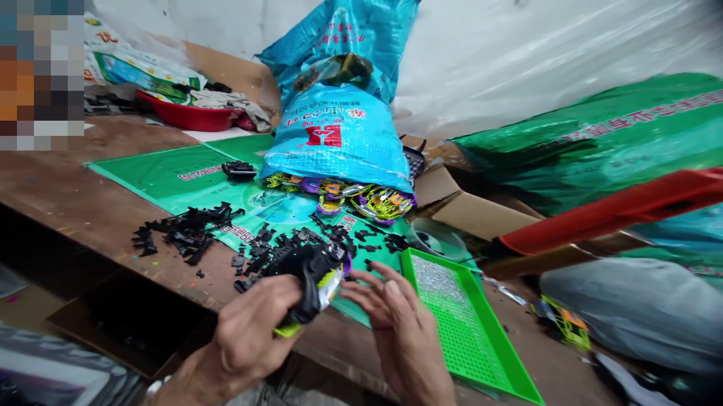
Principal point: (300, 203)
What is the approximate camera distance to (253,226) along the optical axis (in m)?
0.383

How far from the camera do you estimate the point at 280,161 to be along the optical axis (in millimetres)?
467

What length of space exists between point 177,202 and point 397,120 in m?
0.797

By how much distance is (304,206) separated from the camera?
0.489 metres

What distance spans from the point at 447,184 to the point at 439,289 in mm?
358

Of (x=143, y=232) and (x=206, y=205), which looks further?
(x=206, y=205)

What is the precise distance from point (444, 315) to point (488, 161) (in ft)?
1.826

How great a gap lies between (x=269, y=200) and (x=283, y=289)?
0.337 metres

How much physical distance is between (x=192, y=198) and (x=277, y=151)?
27.6 cm

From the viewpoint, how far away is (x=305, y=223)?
1.423ft

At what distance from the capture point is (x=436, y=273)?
15.59 inches

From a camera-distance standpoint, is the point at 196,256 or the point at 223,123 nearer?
the point at 196,256

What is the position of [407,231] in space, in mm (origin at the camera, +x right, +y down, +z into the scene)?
(309, 109, 512)

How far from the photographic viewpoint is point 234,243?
335 mm

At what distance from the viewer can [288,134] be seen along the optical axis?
561mm

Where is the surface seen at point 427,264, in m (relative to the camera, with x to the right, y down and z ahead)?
(0.296, 0.192, 0.411)

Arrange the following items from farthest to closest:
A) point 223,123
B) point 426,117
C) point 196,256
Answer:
point 223,123 → point 426,117 → point 196,256

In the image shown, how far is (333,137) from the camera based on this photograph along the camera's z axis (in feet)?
1.533

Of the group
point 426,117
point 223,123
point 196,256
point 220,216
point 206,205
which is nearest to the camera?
point 196,256

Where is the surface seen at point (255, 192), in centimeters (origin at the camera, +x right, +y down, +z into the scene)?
(-12.5, -3.7, 48.6)

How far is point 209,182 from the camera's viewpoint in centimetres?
47.6

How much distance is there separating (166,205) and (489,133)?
838 millimetres

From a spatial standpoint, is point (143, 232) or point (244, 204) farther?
point (244, 204)
